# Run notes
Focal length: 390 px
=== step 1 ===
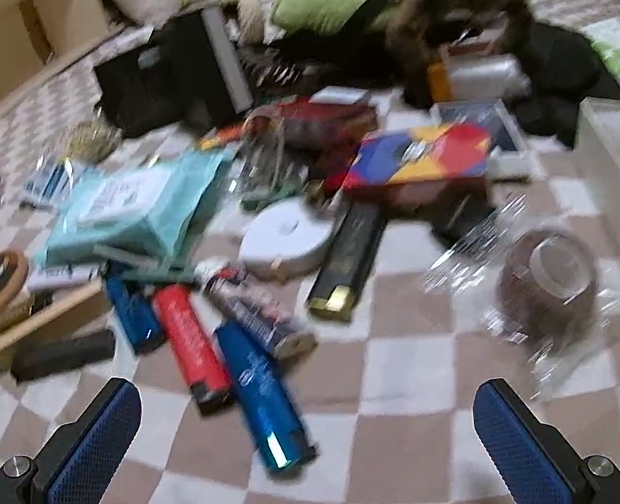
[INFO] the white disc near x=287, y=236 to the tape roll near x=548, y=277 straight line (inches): 5.4
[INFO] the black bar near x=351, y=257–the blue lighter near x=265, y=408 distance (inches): 3.5
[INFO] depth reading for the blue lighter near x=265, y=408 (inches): 5.9
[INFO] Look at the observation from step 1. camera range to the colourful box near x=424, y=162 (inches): 8.4
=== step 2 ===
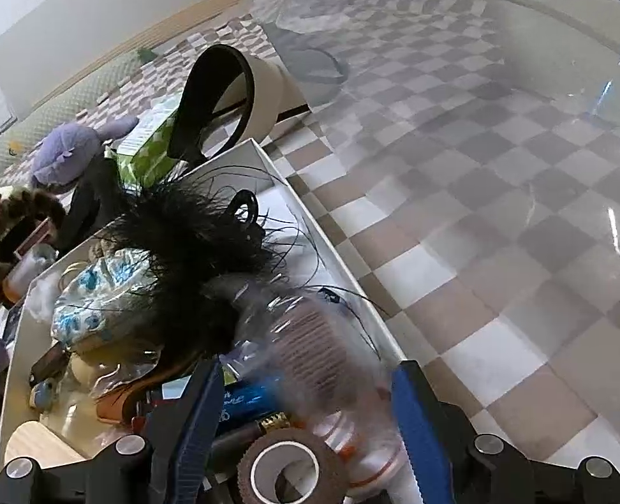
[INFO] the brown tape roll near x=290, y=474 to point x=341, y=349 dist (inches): 2.4
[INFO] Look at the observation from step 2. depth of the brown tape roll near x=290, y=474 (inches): 5.9
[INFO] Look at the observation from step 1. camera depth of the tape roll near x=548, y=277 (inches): 5.6
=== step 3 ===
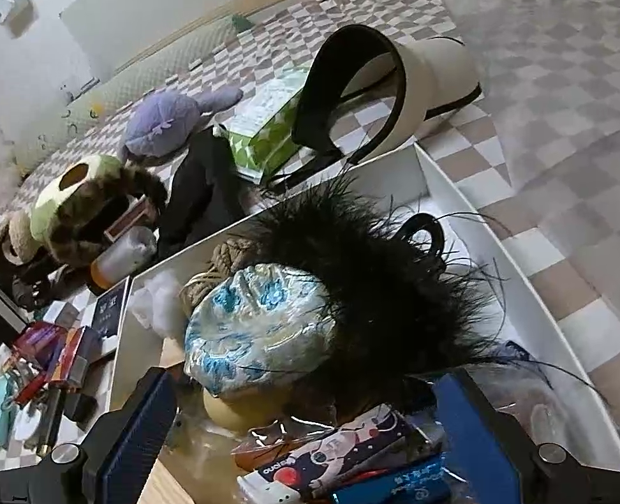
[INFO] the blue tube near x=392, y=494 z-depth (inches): 5.5
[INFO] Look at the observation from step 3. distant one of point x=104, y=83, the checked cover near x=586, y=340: point x=104, y=83
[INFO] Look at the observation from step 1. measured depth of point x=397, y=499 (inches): 4.7
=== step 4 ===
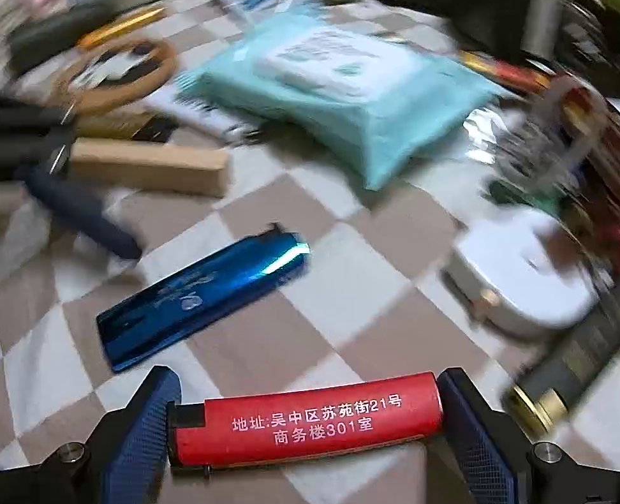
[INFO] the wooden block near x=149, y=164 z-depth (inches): 6.3
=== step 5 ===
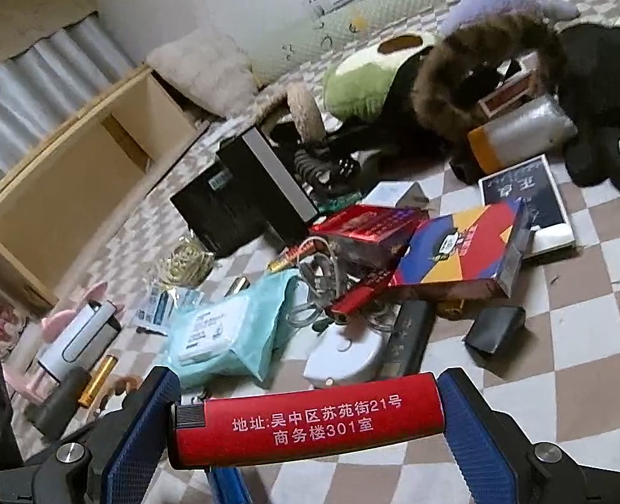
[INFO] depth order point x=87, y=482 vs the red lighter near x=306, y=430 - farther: red lighter near x=306, y=430
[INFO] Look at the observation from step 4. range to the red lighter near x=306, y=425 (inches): 3.7
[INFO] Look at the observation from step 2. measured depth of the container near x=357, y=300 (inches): 7.3
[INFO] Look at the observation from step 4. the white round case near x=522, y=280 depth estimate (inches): 4.8
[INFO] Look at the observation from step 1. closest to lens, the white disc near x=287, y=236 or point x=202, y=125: white disc near x=287, y=236
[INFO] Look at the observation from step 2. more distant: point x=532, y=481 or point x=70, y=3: point x=70, y=3
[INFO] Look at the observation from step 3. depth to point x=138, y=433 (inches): 3.3
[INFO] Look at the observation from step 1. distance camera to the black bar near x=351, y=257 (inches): 8.0
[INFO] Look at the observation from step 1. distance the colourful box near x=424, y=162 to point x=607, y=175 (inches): 4.5
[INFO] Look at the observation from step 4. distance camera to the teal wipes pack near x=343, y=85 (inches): 6.4
